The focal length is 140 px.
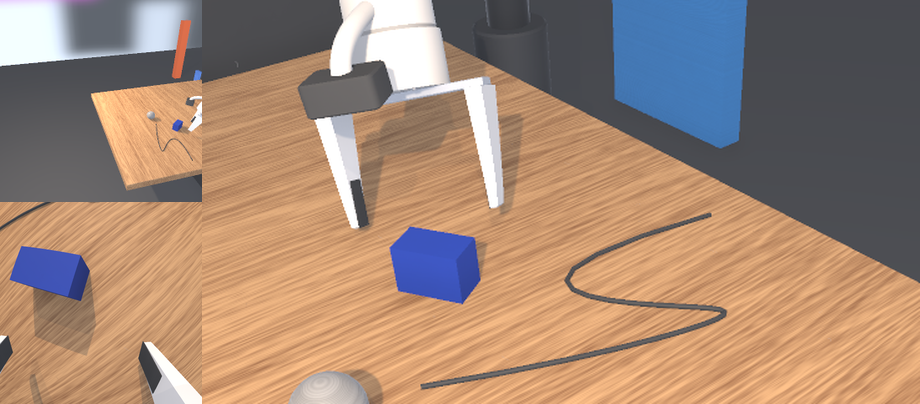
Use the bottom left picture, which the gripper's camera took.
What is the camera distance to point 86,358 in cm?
11.9

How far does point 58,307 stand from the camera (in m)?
0.12

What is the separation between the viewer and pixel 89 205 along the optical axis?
0.13 m

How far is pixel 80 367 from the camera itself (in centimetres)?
11.9

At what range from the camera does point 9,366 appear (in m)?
0.12

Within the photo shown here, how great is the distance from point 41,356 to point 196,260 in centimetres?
17.6

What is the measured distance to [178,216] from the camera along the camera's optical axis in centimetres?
12.0

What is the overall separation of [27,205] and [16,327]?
0.490 ft

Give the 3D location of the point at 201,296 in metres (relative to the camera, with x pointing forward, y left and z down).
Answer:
(0.113, -0.094, -0.006)

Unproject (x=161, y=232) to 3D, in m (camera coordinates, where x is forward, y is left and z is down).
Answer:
(0.120, -0.059, -0.067)

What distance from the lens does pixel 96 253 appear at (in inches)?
4.89

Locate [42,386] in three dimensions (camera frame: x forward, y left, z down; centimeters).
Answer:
(12.0, 5.8, 8.4)

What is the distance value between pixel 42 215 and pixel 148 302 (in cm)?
14.6

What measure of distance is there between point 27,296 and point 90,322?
67 mm

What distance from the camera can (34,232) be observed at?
132 mm

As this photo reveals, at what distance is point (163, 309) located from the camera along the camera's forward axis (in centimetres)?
11.6
